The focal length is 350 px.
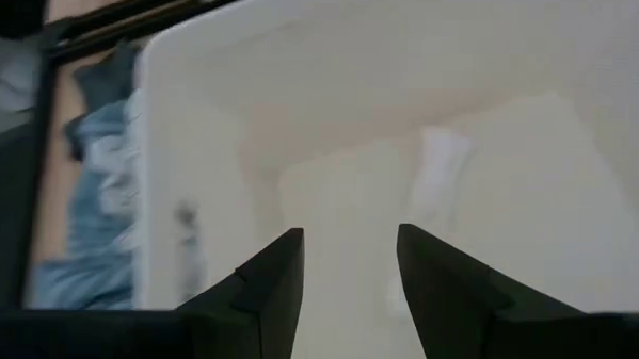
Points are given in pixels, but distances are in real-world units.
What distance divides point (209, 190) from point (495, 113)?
12.42 inches

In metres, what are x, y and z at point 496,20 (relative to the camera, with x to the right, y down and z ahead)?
(0.138, -0.124, 0.266)

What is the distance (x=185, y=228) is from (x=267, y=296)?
16.8cm

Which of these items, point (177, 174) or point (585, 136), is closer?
point (177, 174)

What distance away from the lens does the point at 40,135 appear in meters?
0.529

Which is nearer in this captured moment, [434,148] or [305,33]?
[305,33]

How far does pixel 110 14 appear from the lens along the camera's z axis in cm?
58.2

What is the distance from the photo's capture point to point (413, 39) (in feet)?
0.881

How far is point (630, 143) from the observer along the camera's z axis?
31.0cm

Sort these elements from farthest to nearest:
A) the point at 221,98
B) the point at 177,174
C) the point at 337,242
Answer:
the point at 337,242
the point at 221,98
the point at 177,174

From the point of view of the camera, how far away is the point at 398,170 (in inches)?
14.90

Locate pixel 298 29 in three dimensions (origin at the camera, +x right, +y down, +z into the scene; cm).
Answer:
(-1.5, -10.5, 24.1)

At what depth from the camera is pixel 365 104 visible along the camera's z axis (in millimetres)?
330

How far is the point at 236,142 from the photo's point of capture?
315mm

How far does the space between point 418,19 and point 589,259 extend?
26.8 centimetres

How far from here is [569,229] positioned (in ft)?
1.066

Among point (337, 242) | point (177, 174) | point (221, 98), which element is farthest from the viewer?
point (337, 242)

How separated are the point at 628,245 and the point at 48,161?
727 millimetres

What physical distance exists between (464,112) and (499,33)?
11.1cm

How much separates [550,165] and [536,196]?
38 mm

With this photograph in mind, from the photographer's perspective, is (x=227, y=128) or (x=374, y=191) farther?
(x=374, y=191)

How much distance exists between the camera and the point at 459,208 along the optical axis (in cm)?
35.6

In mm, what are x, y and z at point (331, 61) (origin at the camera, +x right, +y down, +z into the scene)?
(9, -93, 273)
